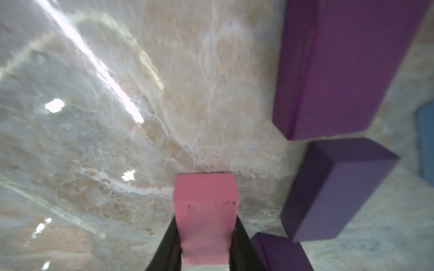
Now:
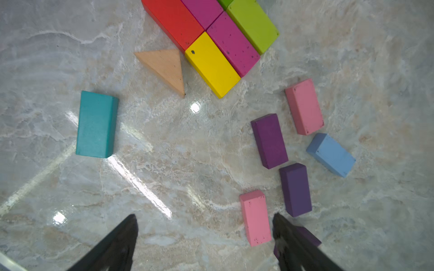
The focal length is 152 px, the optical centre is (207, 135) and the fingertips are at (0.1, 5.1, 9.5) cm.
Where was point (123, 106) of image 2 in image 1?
out of view
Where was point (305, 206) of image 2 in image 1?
[330, 226]
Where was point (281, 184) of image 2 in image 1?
[296, 175]
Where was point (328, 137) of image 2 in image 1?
out of view
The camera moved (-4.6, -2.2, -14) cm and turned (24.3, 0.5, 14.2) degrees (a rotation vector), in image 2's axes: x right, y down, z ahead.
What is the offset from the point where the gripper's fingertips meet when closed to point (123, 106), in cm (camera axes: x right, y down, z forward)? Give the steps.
In image 1: out of view, so can't triangulate
Estimated depth ≈ 16.9 cm
Right of the camera ≈ -9.3 cm
Down from the camera ≈ -3.0 cm
Offset = (right, down, depth) − fingertips = (-9.3, -3.0, 16.9) − (0.1, 5.1, 9.5) = (-9.4, -8.1, 7.4) cm
Between the fingers? no
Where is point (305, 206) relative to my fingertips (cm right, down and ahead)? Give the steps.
In image 1: (330, 226)
Lens distortion: small
Without the rotation = (330, 226) rotated by (-24.3, -0.5, -14.2) degrees = (413, 293)
Parallax in x = 413 − 305 = 108 px
Pixels from centre = 413 − 207 = 206 px
Depth = (focal length × move right − pixels from centre × move ahead) / parallax = (152 × (-4.6) − 206 × (-14)) / 108 = (-699.2 − (-2884)) / 108 = 2184.8 / 108 = 20.2 cm
Right of the camera ≈ 13.0 cm
Down from the camera ≈ 8.8 cm
Offset = (right, down, depth) − fingertips = (13.0, 8.8, 20.2) − (0.1, 5.1, 9.5) = (12.9, 3.7, 10.7) cm
Between the fingers? no
